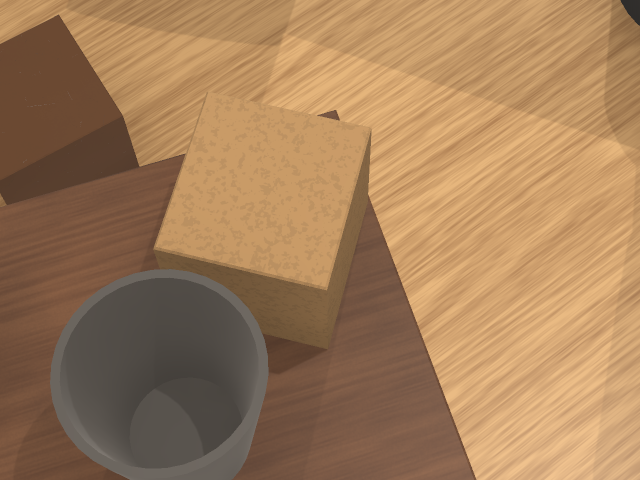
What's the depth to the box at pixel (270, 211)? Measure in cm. 42.2
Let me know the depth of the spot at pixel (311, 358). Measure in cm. 46.7
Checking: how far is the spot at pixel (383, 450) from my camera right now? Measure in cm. 45.3
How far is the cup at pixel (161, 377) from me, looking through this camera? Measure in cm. 45.6
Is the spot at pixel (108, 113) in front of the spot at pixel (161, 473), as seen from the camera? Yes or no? no
